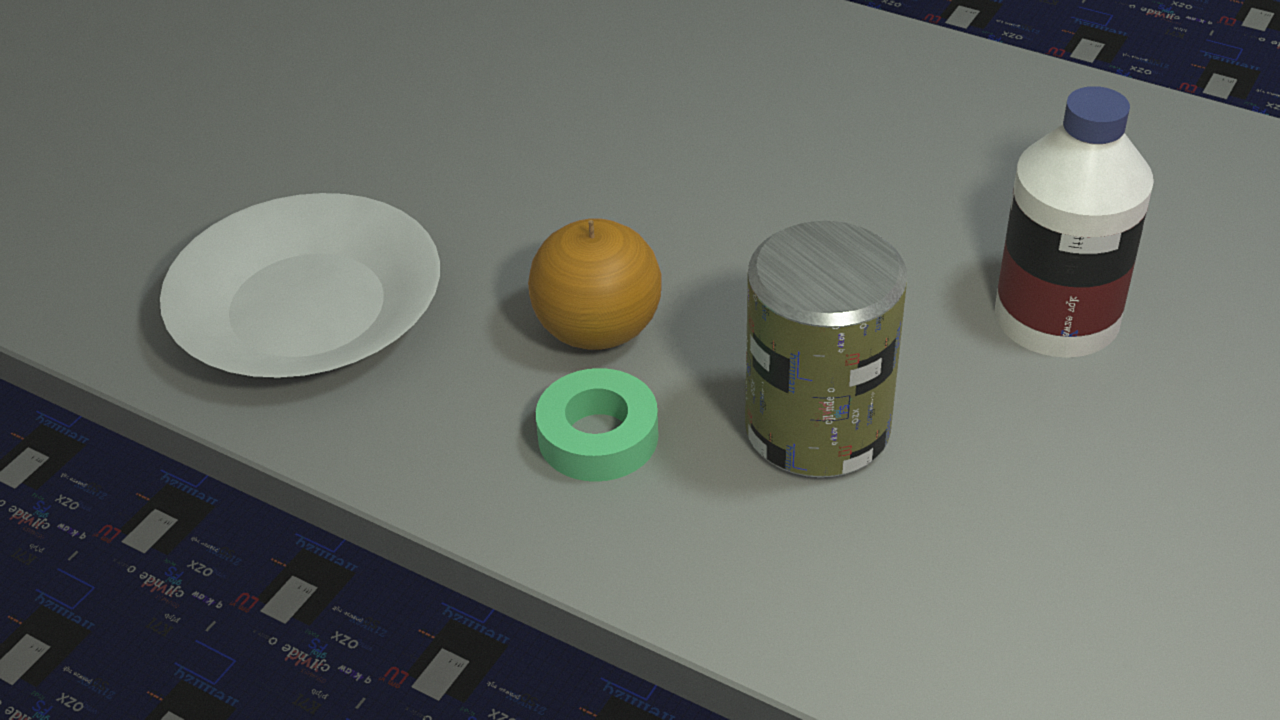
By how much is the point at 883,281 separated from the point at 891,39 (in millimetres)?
387

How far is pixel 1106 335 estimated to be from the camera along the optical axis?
877mm

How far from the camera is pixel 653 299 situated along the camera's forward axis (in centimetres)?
86.9

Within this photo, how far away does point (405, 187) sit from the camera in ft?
3.290

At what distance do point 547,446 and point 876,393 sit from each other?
165 millimetres

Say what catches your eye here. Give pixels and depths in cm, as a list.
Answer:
- can [823, 347]: 75.7 cm
- plate [300, 285]: 93.5 cm

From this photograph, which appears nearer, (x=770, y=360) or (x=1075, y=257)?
(x=770, y=360)

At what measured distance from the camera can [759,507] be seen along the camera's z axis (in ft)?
2.660

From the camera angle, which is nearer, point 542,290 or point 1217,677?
point 1217,677

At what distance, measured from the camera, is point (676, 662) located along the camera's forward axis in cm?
74.9

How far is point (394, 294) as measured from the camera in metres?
0.921

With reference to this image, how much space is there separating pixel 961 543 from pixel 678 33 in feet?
1.523

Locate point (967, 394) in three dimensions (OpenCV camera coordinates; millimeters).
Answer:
(170, 18, 862)

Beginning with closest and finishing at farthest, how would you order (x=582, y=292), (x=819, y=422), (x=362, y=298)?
(x=819, y=422)
(x=582, y=292)
(x=362, y=298)

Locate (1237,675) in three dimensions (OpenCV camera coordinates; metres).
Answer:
(0.264, 0.139, 0.732)

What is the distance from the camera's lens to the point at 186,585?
5.905 feet

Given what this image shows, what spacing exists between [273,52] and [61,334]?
285 mm

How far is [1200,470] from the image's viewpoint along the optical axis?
2.687ft
